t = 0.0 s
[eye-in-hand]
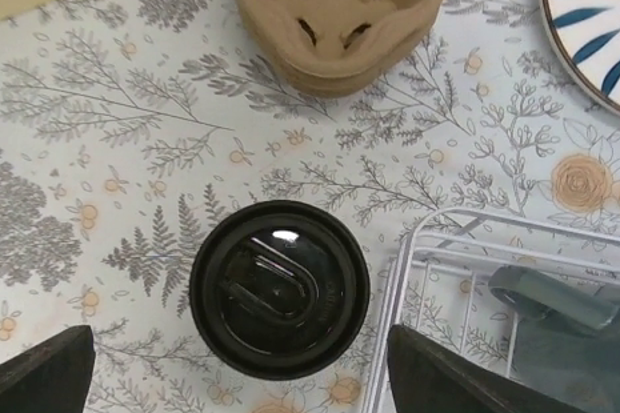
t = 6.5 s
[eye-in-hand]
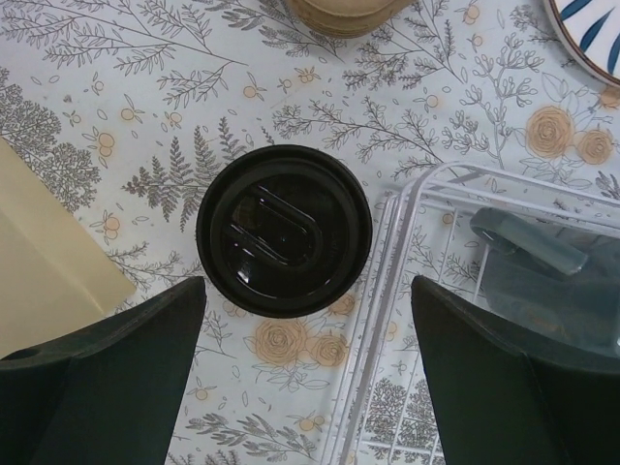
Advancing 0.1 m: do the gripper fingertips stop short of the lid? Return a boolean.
False
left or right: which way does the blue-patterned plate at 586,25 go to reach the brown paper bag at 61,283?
left
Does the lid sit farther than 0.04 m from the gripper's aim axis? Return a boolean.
False
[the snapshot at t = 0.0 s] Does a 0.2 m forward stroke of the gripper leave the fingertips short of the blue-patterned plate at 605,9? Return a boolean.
True
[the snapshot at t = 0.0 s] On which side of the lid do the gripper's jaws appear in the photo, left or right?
left
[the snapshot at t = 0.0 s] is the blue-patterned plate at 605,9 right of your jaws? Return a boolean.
True
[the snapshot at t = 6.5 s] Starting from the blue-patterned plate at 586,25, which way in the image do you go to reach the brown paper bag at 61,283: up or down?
down
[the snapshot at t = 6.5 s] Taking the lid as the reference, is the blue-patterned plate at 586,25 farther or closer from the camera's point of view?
farther
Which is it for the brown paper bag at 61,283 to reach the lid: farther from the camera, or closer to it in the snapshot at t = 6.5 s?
closer
